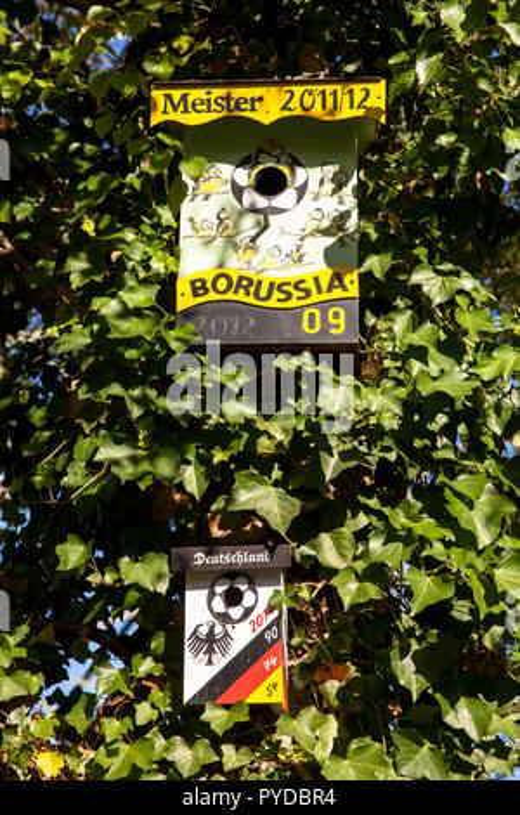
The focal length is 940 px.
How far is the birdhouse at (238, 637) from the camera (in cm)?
206.2
